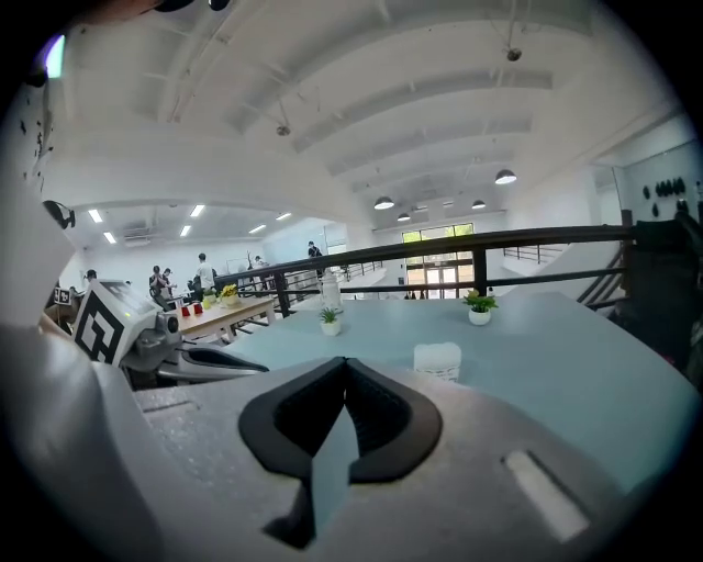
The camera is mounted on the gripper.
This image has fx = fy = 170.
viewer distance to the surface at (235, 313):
40.2 inches
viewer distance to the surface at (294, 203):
146.0 inches
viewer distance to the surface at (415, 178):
175.7 inches
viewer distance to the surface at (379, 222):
259.2 inches
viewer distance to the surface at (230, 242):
207.4 inches
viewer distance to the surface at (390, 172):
170.3 inches
